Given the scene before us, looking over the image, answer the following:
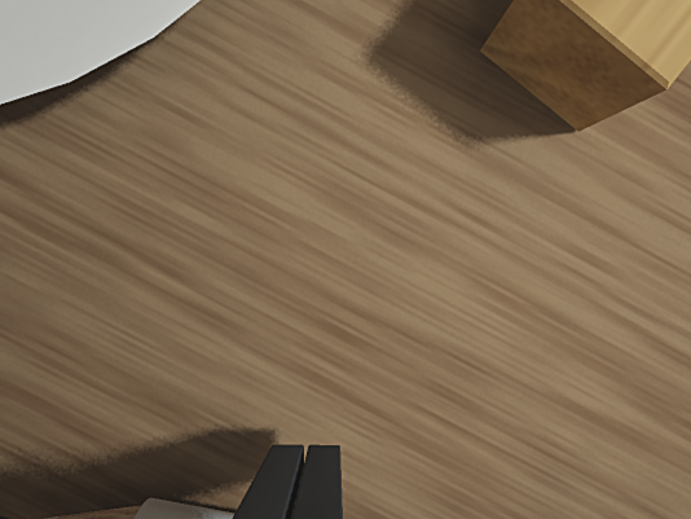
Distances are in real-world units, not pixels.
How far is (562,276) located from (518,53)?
4.9cm

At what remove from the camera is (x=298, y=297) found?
0.374 ft

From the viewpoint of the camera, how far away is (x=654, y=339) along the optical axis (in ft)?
0.370

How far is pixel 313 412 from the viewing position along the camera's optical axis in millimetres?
115

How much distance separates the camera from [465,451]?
4.52 inches

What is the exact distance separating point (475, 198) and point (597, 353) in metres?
0.046

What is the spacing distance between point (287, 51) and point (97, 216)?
5.6 cm

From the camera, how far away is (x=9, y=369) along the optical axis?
0.380 ft

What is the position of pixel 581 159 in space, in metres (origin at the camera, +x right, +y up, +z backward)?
(0.053, 0.022, -0.111)

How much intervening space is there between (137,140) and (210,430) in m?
0.067

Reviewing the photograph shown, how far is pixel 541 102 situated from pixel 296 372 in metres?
0.082

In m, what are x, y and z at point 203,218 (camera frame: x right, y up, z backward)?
(-0.032, 0.009, -0.114)

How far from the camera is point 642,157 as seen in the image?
0.365 ft

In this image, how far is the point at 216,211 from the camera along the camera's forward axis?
0.113 metres

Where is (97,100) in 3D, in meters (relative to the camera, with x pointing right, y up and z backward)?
(-0.055, 0.035, -0.113)

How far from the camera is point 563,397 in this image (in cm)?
11.4

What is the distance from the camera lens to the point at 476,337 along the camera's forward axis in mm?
114
